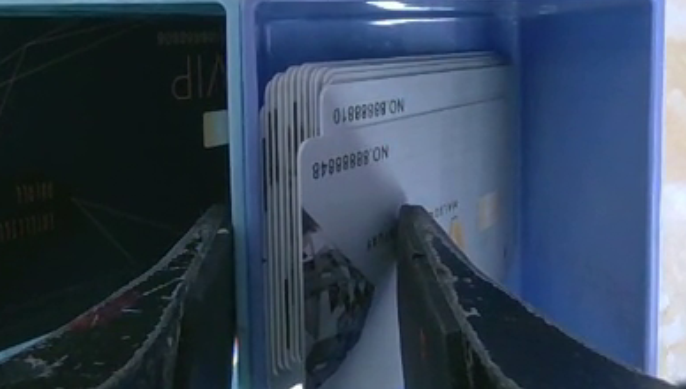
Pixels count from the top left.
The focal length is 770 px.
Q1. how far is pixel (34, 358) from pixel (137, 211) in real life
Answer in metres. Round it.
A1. 0.08 m

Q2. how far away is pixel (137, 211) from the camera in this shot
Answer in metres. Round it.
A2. 0.16 m

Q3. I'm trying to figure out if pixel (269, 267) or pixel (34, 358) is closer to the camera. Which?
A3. pixel (34, 358)

